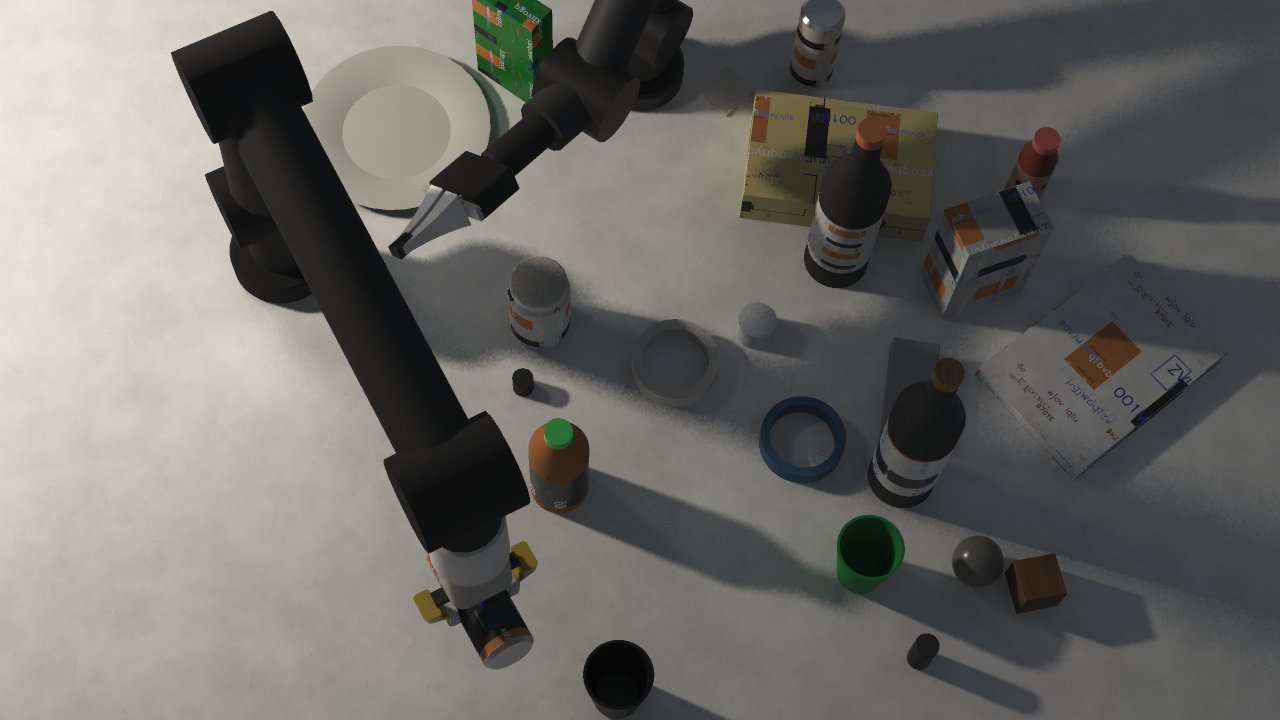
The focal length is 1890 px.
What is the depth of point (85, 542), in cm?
207.4
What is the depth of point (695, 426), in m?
2.150
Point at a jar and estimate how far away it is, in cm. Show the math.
Location: (539, 302)
Endpoints: (509, 302), (569, 302)
Size in pixels = 569 − 509 = 60 px
Actual size ≈ 6.6 cm
Depth = focal length × actual size ÷ size in pixels = 1890 × 6.6 ÷ 60 = 207.9 cm
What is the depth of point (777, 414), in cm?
213.3
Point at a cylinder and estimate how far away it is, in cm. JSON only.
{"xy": [756, 325], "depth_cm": 216.7}
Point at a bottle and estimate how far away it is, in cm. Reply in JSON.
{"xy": [1037, 160], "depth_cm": 218.0}
